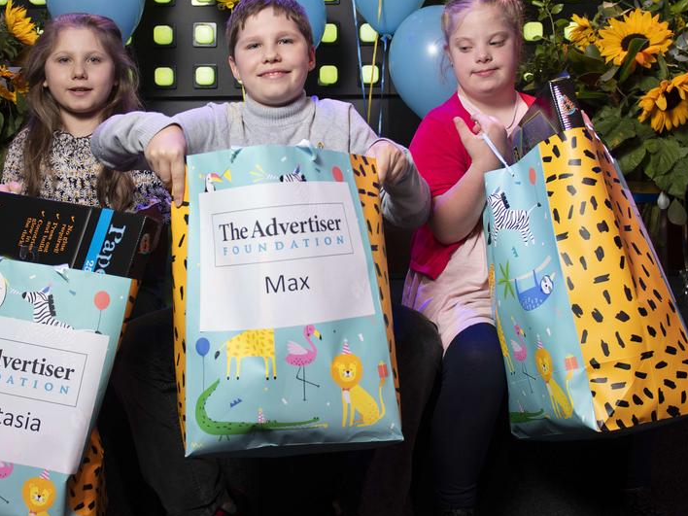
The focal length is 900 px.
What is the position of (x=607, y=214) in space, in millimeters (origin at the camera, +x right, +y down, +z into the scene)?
(312, -52, 1085)

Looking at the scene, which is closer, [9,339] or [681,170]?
[9,339]

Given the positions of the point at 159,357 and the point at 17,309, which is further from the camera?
the point at 159,357

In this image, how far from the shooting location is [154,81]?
2.60 m

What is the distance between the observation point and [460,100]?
1.48 metres

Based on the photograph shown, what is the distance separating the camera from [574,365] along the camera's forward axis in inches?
42.2

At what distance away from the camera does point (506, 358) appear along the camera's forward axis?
122 cm

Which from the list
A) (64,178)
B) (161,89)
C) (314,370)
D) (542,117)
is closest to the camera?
(314,370)

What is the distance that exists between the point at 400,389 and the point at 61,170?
2.34ft

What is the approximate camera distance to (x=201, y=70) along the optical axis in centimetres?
260

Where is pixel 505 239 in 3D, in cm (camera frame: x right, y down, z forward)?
(21, -2, 117)

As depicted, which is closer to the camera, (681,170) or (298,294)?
(298,294)

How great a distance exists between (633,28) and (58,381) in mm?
1270

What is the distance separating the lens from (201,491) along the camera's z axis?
126 cm

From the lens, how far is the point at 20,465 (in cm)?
102

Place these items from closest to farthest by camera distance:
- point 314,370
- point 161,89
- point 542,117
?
1. point 314,370
2. point 542,117
3. point 161,89

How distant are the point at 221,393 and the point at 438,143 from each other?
2.02 feet

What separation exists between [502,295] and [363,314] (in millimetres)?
242

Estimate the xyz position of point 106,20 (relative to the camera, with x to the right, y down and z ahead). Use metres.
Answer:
(-0.44, -0.44, 1.63)

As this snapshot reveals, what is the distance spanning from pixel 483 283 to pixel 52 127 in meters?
0.81

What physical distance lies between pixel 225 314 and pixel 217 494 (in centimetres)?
39

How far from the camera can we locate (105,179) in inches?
59.6

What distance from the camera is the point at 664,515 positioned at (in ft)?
4.38
